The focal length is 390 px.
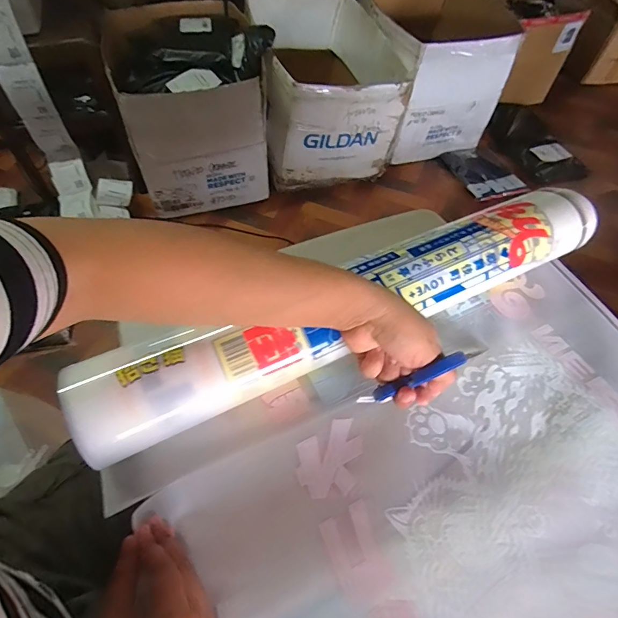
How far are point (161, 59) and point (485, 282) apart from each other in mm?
1228

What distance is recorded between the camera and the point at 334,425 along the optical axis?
0.403 meters

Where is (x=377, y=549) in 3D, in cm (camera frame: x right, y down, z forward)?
(5.9, 20.8, 34.6)

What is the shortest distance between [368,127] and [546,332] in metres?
1.051

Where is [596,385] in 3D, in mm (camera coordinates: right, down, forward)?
(311, 82, 437)

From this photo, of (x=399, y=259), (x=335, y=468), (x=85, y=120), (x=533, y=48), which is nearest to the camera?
(x=335, y=468)

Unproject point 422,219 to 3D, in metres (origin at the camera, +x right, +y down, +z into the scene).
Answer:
(0.165, -0.130, 0.575)

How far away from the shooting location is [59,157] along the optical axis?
1248mm

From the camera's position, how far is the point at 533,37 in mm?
1511

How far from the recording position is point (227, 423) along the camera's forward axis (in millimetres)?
389

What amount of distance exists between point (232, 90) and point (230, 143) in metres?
0.155

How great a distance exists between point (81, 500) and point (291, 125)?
1.134 meters

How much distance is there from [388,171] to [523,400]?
132.0 cm

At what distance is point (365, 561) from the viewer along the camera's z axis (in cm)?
34.2

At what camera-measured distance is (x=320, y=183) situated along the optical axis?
145.9 cm

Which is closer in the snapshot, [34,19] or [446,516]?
[446,516]

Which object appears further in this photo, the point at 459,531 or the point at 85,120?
the point at 85,120

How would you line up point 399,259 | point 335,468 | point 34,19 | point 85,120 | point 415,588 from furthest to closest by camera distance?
point 85,120 → point 34,19 → point 399,259 → point 335,468 → point 415,588

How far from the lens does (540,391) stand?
1.421 ft

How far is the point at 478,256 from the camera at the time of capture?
0.440 meters

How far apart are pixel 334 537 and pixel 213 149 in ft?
3.756

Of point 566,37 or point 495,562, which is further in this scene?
point 566,37

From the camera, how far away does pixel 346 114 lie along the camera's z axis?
1.231 metres
